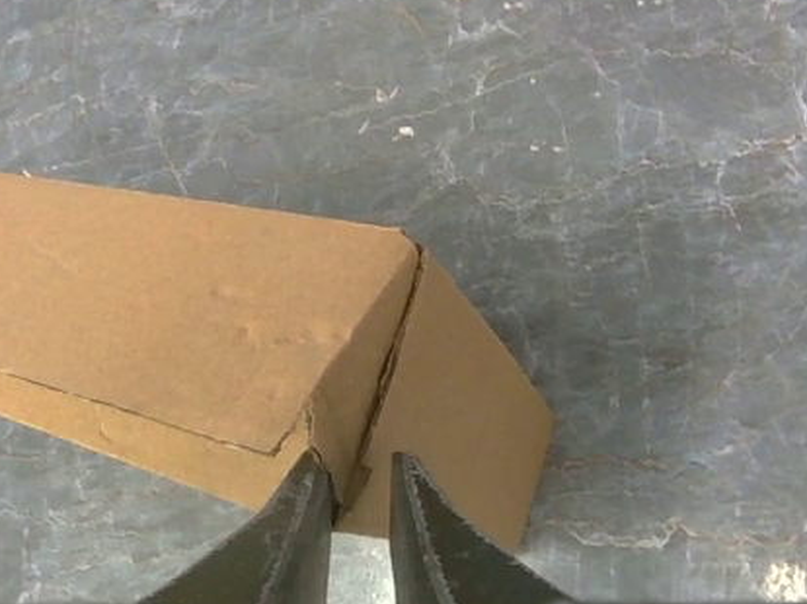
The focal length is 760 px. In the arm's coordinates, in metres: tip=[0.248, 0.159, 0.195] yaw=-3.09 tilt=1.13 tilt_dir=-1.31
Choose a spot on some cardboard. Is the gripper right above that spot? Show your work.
Cardboard: pixel (203, 341)
Going straight down, the gripper lands at: (377, 471)
Offset right in the image: about -0.028 m
Offset up in the image: about 0.025 m
Image right, in the arm's axes = (cos(yaw), sin(yaw)) = (cos(-3.09), sin(-3.09)) = (-0.999, -0.052)
Image up, in the arm's axes = (-sin(yaw), cos(yaw)) = (0.052, -0.999)
Move = offset right * image right + offset up * image up = -0.028 * (-0.999, -0.052) + 0.025 * (0.052, -0.999) = (0.029, -0.024) m
Target = tip + move = (0.248, 0.159) + (0.029, -0.024) = (0.277, 0.135) m
Distance to move = sqrt(0.029^2 + (-0.024)^2) = 0.038 m
Lined up (within 0.02 m)? 0.038 >= 0.02, so no
